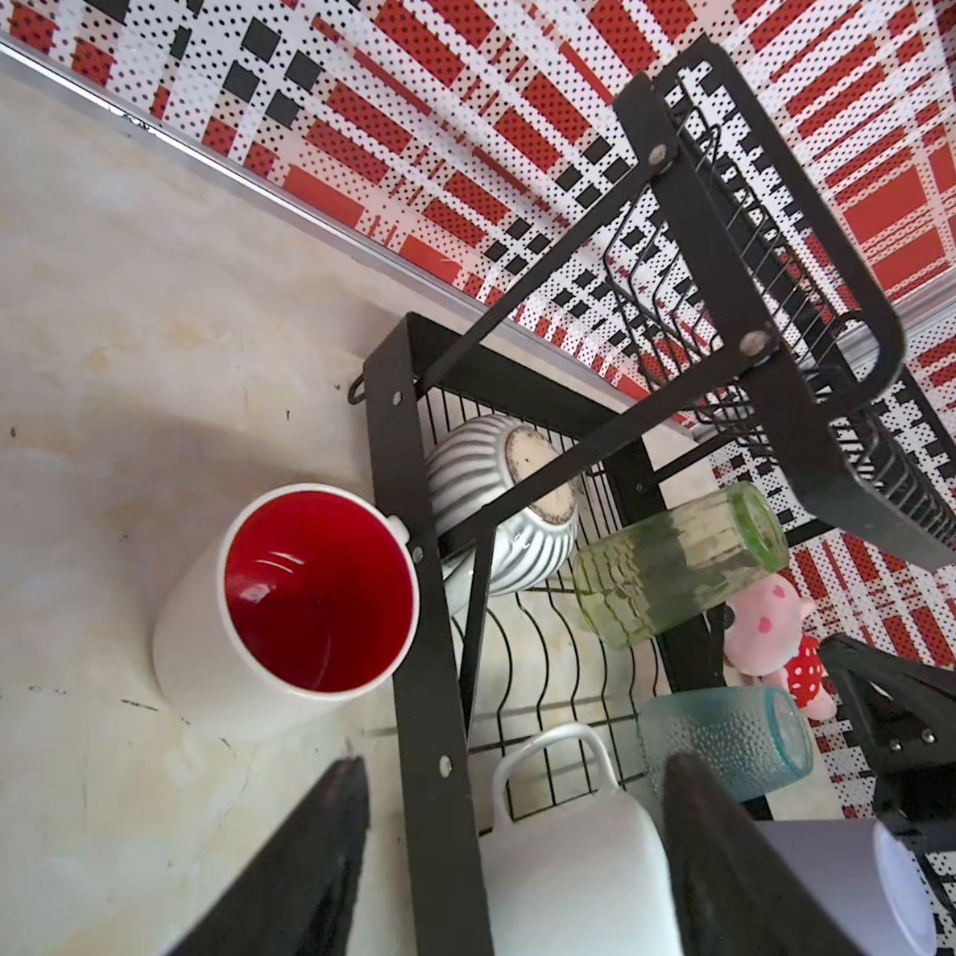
**How far from the camera would you say the mug at <496, 451> is? Round it.**
12 in

